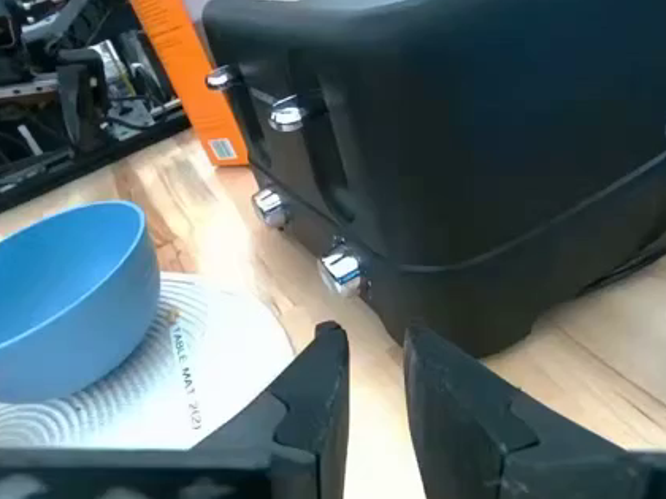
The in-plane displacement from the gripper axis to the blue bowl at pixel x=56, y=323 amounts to 14.7 cm to the left and 6.5 cm down.
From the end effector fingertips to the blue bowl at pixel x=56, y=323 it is 21.1 cm.
